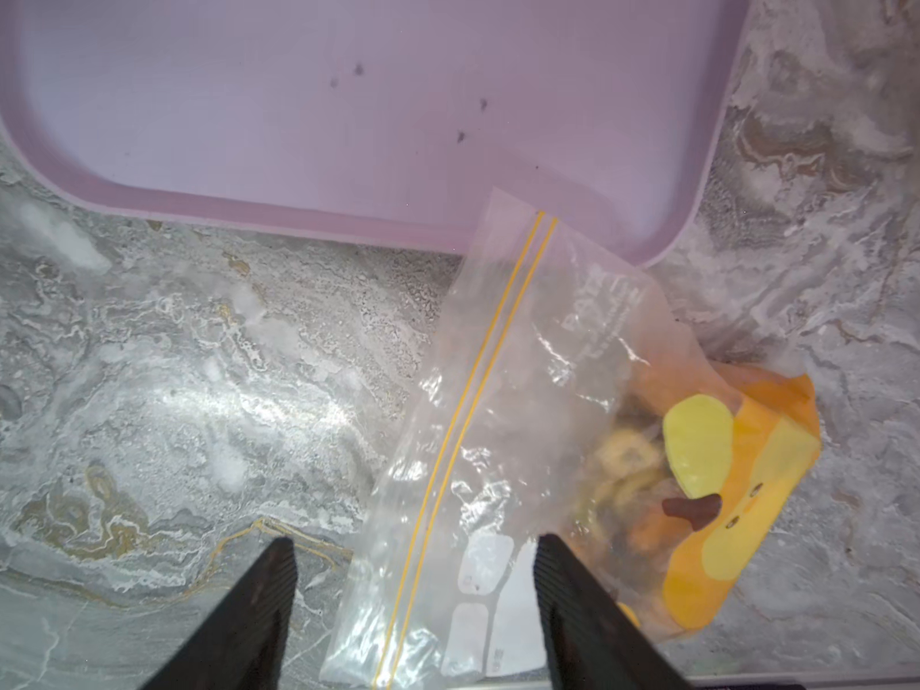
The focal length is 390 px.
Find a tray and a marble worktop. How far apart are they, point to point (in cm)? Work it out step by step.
Tray: at (336, 89), depth ≈ 14.9 cm
Marble worktop: at (97, 389), depth ≈ 16.7 cm
Offset across the image ≈ 15.3 cm
Depth offset = 16.7 - 14.9 = 1.8 cm
Total distance = √(offset across the image² + depth offset²) = √(15.3² + 1.8²) = 15.4 cm
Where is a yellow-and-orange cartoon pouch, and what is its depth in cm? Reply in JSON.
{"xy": [724, 478], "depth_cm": 16.2}
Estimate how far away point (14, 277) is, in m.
0.151
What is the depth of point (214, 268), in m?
0.161
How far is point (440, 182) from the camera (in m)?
0.163
